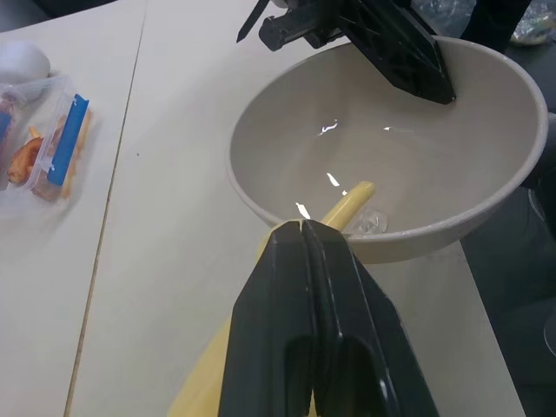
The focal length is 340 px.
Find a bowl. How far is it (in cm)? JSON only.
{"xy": [328, 126], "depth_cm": 20.8}
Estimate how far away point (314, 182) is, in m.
0.196
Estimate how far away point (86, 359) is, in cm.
25.8
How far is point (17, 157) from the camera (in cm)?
38.8
